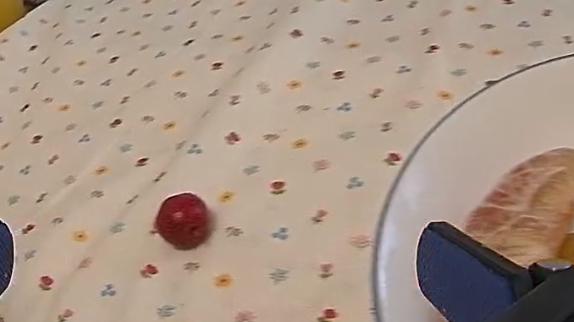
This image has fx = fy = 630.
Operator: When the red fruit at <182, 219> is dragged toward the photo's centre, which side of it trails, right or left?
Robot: Left.
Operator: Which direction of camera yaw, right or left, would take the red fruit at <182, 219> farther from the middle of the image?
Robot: Right.
